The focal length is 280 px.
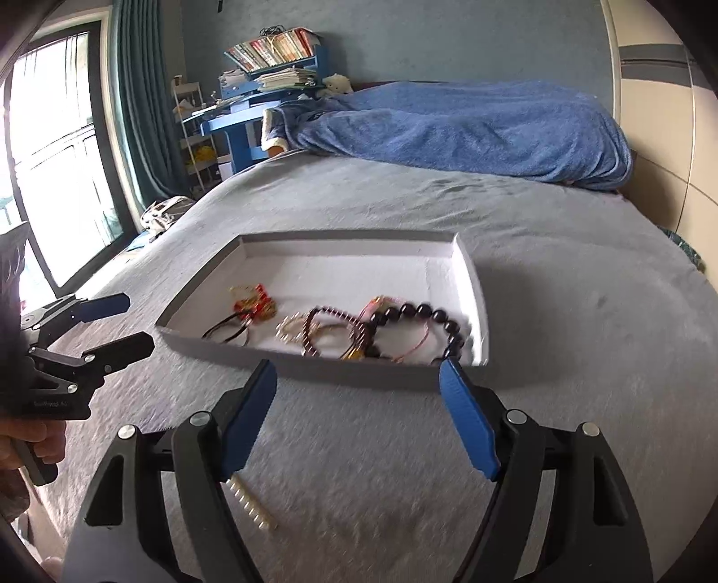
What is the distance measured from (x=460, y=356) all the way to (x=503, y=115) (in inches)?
37.25

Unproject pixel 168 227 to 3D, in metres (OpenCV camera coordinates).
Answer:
(-1.066, -0.379, 1.276)

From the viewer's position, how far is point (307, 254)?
35.4 cm

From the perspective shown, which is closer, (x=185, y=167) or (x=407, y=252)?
(x=407, y=252)

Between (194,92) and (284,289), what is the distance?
230.0 cm

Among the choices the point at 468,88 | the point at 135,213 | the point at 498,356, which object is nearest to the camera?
the point at 498,356

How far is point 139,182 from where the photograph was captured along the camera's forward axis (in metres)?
1.339

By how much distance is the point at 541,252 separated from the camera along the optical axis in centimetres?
33.5

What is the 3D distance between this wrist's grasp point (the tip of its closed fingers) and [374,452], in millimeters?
72

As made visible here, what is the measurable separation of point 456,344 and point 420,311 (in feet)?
0.152

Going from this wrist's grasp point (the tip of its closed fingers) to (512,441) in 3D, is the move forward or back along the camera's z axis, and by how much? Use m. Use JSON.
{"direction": "back", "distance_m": 0.068}

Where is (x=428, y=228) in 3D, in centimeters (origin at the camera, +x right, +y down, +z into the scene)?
(11.4, -10.3, 41.1)

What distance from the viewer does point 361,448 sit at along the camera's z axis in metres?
0.161

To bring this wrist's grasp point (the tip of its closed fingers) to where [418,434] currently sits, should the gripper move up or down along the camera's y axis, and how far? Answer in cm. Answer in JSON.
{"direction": "down", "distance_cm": 5.7}

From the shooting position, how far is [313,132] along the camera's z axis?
897 millimetres

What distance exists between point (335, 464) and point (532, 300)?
253mm

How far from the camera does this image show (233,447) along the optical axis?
6.6 cm

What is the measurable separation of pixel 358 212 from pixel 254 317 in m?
0.292

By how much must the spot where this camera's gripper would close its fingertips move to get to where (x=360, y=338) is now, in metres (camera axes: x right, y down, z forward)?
(0.002, -0.001, 0.092)

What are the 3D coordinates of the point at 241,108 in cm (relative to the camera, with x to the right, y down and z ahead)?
(-64.7, -105.3, 121.0)

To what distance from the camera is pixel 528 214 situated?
1.468 feet

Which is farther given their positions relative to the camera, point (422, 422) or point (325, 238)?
point (325, 238)

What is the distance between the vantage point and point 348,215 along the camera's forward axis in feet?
1.541

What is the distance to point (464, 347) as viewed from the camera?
20.8 centimetres

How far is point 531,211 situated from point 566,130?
482mm

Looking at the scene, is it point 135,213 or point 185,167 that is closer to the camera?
point 135,213

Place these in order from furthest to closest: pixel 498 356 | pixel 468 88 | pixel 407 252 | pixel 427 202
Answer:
pixel 468 88 > pixel 427 202 > pixel 407 252 > pixel 498 356
